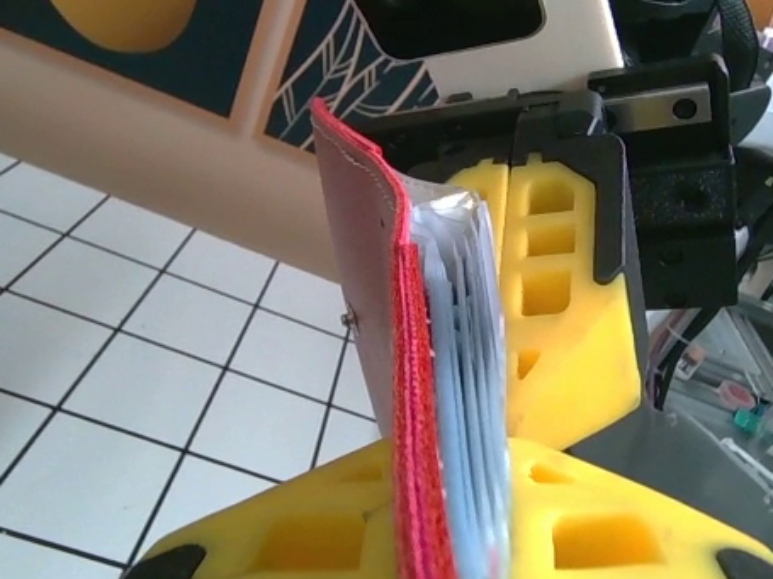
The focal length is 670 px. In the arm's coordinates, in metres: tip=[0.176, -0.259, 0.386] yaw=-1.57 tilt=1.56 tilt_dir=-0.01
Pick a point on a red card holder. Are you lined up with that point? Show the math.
Red card holder: at (406, 381)
Going straight down, the gripper lands at: (450, 475)
Offset right in the picture: about -0.014 m
Offset up in the picture: about -0.007 m, ignoring height (the point only appears above the landing spot because of the viewpoint)
Picture right, in the arm's axes = (cos(yaw), sin(yaw)) = (cos(-1.57), sin(-1.57)) = (0.001, -1.000)
Picture up, in the arm's axes = (-sin(yaw), cos(yaw)) = (1.000, 0.001)
Move = offset right * picture right + offset up * picture up = -0.014 * (0.001, -1.000) + (-0.007) * (1.000, 0.001) = (-0.007, 0.014) m
New position = tip + move = (0.176, -0.259) + (-0.007, 0.014) = (0.169, -0.245) m
Distance to move = sqrt((-0.007)^2 + 0.014^2) = 0.016 m
Lined up (within 0.02 m)? 0.016 < 0.02, so yes
